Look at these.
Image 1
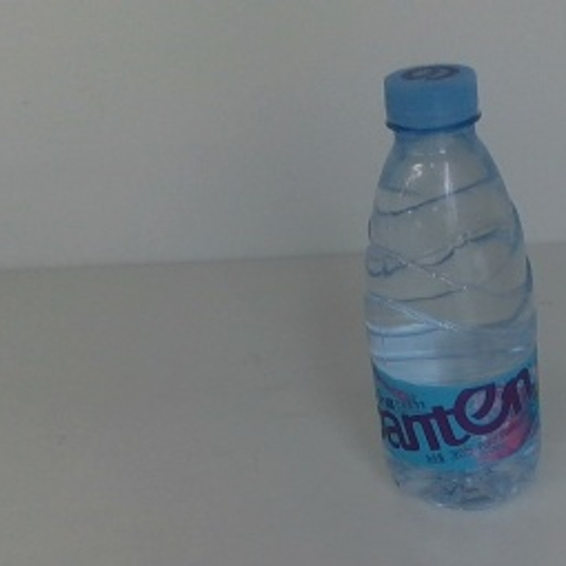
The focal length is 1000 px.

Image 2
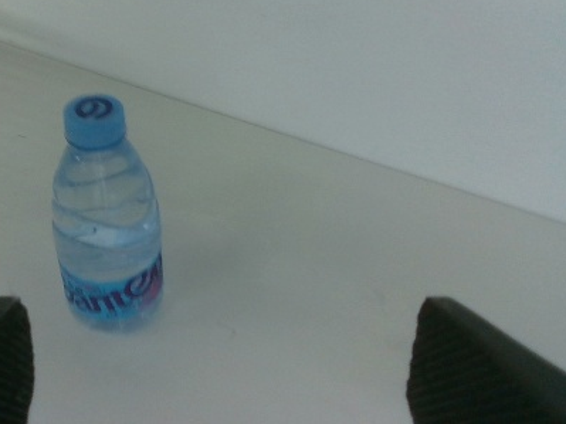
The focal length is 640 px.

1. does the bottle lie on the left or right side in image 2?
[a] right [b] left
[b] left
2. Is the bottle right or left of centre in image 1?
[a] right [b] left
[a] right
